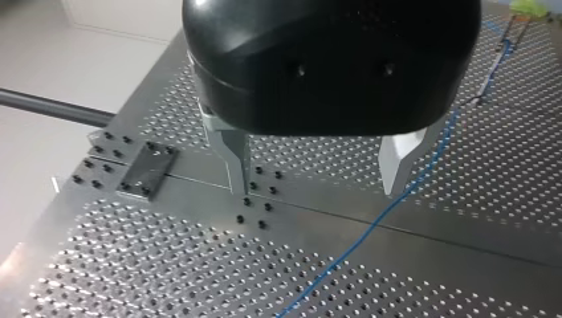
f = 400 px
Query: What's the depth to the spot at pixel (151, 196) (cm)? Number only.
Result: 56.1
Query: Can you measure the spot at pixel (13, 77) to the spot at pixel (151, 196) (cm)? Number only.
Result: 163.1
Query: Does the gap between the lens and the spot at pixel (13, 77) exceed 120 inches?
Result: No.
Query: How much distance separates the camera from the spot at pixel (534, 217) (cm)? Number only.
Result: 57.0
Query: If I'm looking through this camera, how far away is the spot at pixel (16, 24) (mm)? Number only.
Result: 2015
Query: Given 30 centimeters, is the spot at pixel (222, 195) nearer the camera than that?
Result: No.
